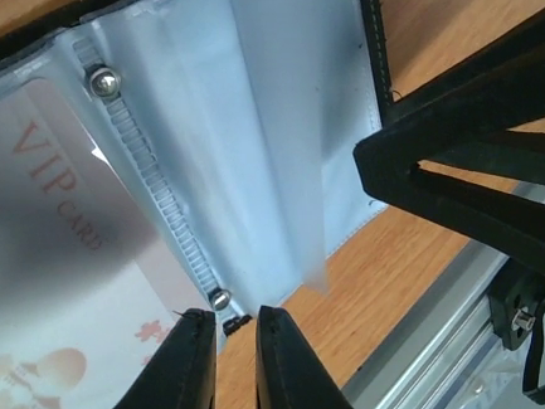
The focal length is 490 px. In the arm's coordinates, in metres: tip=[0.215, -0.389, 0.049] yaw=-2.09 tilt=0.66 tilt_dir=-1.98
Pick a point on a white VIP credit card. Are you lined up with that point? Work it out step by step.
White VIP credit card: at (8, 288)
Going straight down, the gripper lands at: (167, 269)
Error right in the picture: about -0.034 m
Error up in the picture: about 0.008 m, after correcting for the viewing angle (in raw pixels, the point is below the landing spot)
Picture right, in the arm's axes = (cos(yaw), sin(yaw)) = (cos(-2.09), sin(-2.09)) = (-0.496, -0.868)
Picture up, in the arm's axes = (-sin(yaw), cos(yaw)) = (0.868, -0.496)
Move = error right * picture right + error up * picture up = -0.034 * (-0.496, -0.868) + 0.008 * (0.868, -0.496) = (0.024, 0.026) m
Target = tip + move = (0.215, -0.389) + (0.024, 0.026) = (0.239, -0.363) m
Length of the move = sqrt(0.024^2 + 0.026^2) = 0.035 m
Lined up (within 0.02 m)? 0.035 >= 0.02, so no
